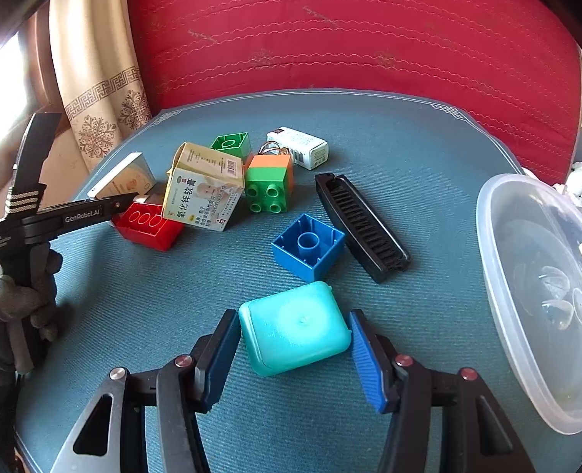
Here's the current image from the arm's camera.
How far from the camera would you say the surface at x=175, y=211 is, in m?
Its depth is about 0.153 m.

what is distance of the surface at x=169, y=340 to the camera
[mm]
About 122 mm.

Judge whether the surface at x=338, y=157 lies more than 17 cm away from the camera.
yes

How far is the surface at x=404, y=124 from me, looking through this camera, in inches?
Close to 11.7 in.

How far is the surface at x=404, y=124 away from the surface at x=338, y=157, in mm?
Close to 159 mm.

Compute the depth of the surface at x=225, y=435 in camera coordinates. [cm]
8.4 cm.

